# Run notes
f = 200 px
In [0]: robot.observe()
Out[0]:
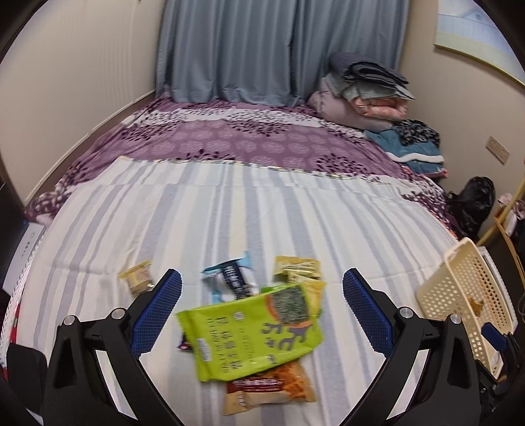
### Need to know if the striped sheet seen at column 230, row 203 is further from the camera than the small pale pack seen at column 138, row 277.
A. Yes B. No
A

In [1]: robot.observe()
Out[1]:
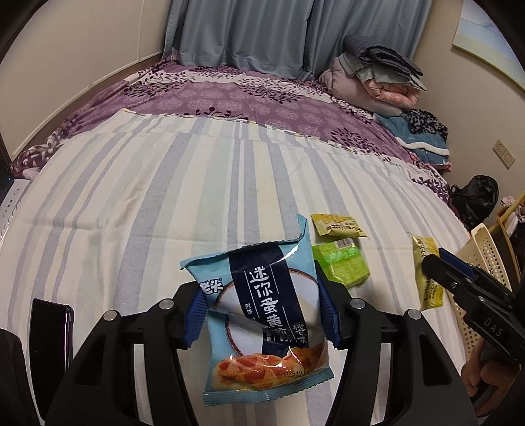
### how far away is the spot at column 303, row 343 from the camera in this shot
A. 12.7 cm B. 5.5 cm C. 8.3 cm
C

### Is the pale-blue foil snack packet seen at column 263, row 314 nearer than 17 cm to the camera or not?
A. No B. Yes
B

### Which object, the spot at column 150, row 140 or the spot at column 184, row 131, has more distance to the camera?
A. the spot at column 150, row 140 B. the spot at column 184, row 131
B

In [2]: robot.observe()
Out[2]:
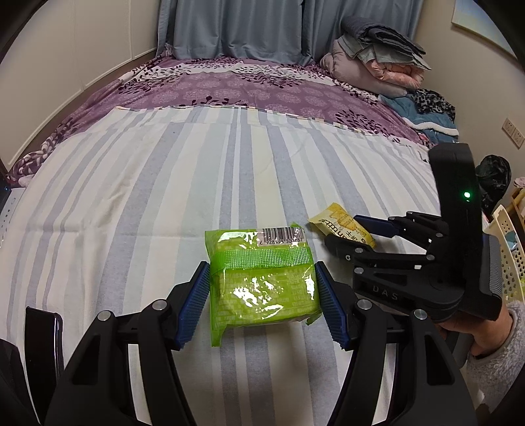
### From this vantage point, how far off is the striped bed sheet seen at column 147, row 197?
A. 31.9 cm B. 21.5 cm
B

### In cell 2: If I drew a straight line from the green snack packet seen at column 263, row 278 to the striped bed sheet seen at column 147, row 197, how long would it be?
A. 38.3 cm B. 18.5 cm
B

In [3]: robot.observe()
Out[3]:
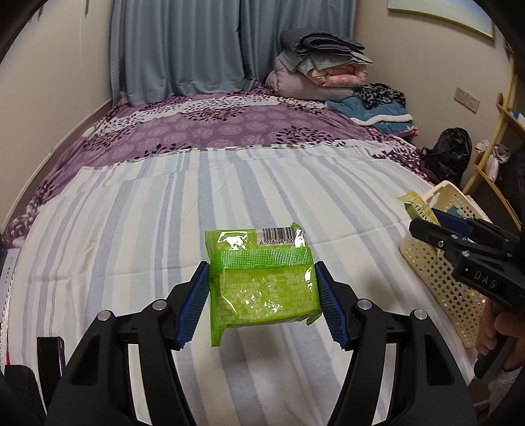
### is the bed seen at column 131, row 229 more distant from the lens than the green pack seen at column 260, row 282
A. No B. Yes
B

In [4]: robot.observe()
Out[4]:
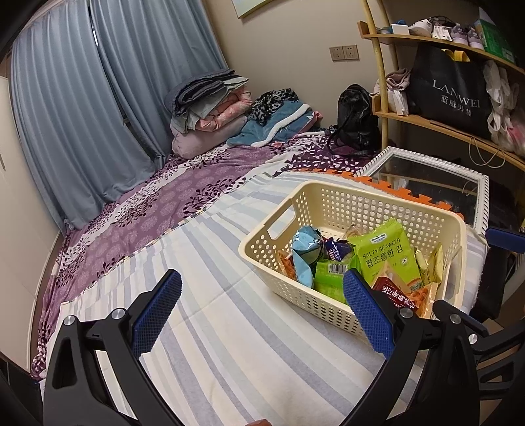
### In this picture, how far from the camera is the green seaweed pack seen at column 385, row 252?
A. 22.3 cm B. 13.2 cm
A

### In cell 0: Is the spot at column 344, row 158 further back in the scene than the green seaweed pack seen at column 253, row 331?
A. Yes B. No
A

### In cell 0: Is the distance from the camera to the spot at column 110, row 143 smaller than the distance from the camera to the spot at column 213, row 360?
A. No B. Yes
A

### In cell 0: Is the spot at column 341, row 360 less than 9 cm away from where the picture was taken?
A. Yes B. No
B

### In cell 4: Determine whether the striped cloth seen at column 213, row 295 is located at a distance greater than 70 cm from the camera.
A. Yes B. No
B

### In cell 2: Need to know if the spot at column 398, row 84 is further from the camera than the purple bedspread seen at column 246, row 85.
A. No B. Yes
B

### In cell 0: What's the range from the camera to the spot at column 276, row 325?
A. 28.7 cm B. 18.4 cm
B

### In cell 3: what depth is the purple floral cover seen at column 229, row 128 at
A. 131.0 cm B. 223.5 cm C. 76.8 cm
C

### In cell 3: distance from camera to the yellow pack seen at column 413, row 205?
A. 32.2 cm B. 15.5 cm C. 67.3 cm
B

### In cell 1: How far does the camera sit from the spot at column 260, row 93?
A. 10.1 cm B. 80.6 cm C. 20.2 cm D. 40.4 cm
B

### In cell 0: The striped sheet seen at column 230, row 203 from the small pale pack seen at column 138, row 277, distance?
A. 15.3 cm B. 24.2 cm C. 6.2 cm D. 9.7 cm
B

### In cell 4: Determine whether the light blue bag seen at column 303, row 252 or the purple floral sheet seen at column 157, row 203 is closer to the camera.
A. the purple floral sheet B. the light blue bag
B

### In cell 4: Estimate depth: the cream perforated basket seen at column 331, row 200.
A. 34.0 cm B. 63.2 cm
A

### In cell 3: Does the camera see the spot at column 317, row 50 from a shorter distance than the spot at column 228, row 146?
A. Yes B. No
B

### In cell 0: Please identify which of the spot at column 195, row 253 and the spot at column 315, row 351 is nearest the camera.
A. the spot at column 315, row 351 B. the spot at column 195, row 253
A

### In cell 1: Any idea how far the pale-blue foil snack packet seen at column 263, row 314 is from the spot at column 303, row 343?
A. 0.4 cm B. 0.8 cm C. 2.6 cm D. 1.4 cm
C

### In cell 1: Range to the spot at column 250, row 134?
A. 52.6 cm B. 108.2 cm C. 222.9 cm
A

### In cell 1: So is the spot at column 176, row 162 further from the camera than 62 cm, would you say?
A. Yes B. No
B

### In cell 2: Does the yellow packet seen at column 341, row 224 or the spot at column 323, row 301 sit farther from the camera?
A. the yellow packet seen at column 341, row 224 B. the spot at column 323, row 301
A

